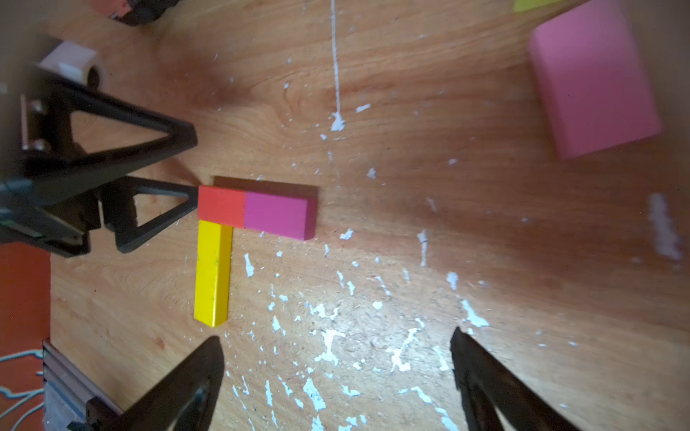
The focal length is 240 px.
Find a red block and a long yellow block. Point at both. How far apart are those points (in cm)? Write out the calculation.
Red block: at (221, 202), depth ≈ 21.4 cm
Long yellow block: at (214, 246), depth ≈ 22.2 cm
Offset in the image plane ≈ 3.8 cm
Depth offset = 22.2 − 21.4 = 0.8 cm
Straight-line distance = √(offset in the image plane² + depth offset²) = √(3.8² + 0.8²) = 3.9 cm
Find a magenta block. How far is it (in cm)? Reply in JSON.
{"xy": [284, 216], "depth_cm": 18.4}
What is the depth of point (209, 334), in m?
0.25
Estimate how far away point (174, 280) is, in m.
0.27
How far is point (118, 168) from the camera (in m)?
0.14
